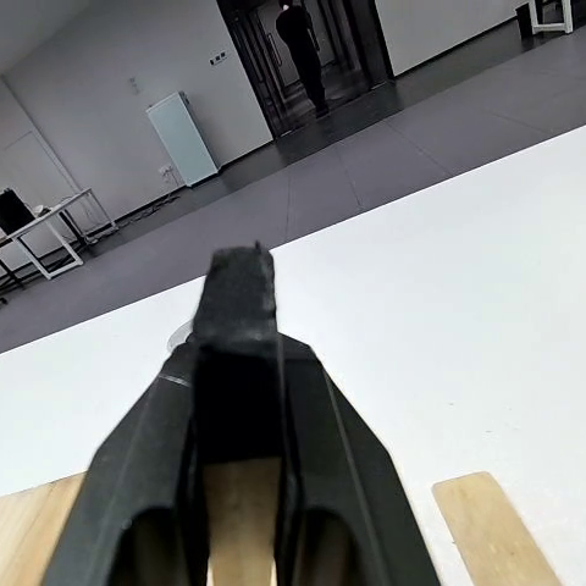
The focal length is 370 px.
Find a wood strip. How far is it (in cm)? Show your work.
Position in the image: (501, 554)
Edge pixels: (460, 553), (522, 523)
Size in the image = sqrt((522 - 460)^2 + (553 - 523)^2) = 69 px
True size: about 2.4 cm
Distance from the camera = focal length * true size / size in the image = 370 * 2.4 / 69 = 12.9 cm
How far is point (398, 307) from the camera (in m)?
0.27
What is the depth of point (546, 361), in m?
0.18
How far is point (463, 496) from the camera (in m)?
0.14
